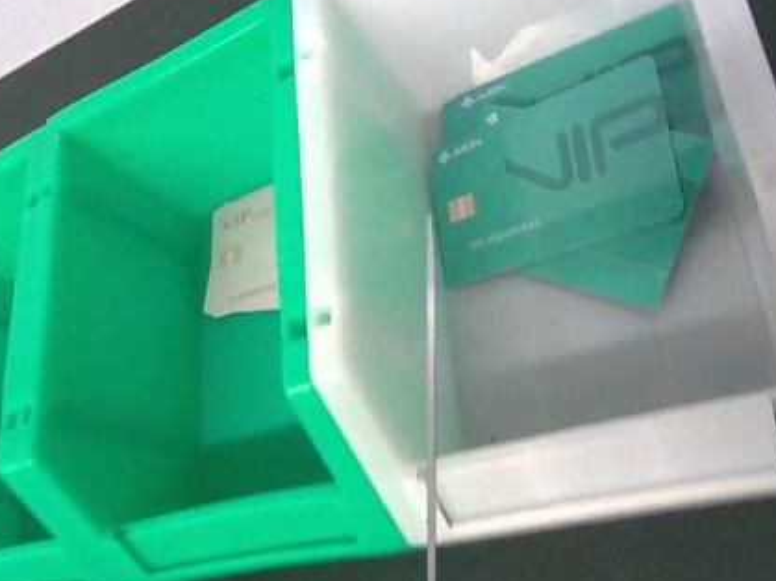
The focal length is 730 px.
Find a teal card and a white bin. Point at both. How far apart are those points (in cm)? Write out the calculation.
Teal card: at (567, 173), depth ≈ 23.9 cm
White bin: at (591, 407), depth ≈ 22.9 cm
Difference in the image plane ≈ 7.7 cm
Depth difference = 23.9 − 22.9 = 1.0 cm
Distance = √(difference in the image plane² + depth difference²) = √(7.7² + 1.0²) = 7.8 cm
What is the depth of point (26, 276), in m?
0.264
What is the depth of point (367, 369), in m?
0.195
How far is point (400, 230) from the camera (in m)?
0.238
